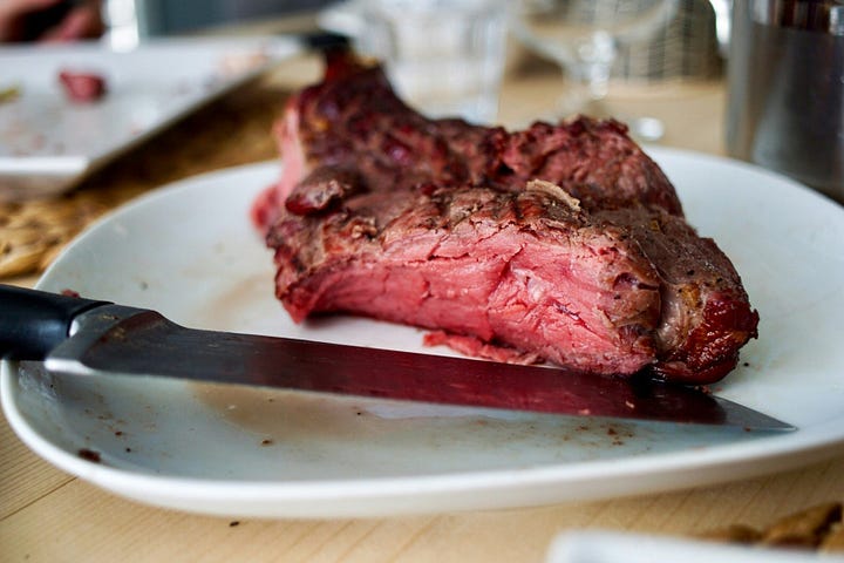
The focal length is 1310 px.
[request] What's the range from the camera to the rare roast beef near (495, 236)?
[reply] Roughly 38.9 centimetres from the viewpoint.
